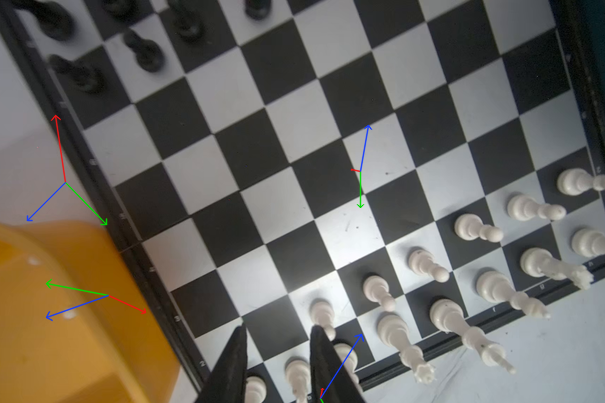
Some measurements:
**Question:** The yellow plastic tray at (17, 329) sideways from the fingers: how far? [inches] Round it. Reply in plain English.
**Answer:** 8 inches left to line up with the yellow plastic tray at (17, 329).

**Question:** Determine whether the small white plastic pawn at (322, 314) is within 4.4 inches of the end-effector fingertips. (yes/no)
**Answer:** Yes.

